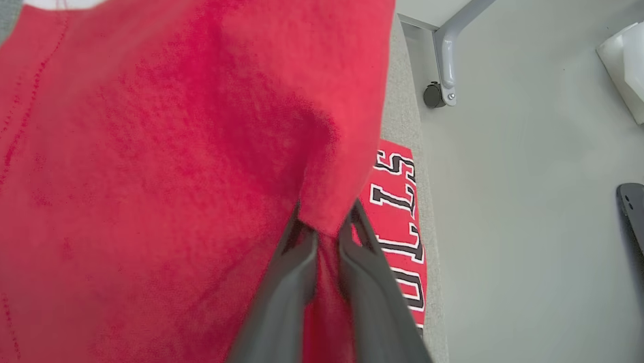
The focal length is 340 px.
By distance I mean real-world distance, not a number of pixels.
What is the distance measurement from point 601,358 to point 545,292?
261 mm

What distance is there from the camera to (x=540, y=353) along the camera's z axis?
80.5 cm

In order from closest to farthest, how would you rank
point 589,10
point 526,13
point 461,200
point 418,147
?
1. point 418,147
2. point 461,200
3. point 526,13
4. point 589,10

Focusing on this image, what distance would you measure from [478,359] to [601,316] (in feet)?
1.880

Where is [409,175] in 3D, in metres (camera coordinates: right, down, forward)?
(0.066, -0.004, 0.257)

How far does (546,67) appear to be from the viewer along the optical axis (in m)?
1.177

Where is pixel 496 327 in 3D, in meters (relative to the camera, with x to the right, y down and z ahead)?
(0.394, 0.330, 0.767)

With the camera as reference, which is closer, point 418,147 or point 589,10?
point 418,147

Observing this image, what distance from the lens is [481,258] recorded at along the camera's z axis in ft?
2.746

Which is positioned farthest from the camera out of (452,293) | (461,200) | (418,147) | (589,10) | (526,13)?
(589,10)

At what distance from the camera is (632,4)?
1639mm

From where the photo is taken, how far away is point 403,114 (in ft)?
0.951

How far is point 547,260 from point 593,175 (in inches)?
17.00

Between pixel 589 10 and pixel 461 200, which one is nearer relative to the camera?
pixel 461 200

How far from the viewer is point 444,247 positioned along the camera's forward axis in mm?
788

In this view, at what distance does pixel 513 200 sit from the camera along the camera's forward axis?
93.3 centimetres

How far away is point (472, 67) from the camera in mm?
996

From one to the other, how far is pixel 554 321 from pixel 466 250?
13.35 inches

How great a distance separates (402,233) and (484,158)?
0.792m

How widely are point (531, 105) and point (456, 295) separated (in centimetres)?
69.7

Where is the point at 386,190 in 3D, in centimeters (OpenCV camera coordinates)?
(4.5, 0.6, 23.4)

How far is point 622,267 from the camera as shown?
1087mm

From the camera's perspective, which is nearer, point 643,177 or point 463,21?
point 463,21
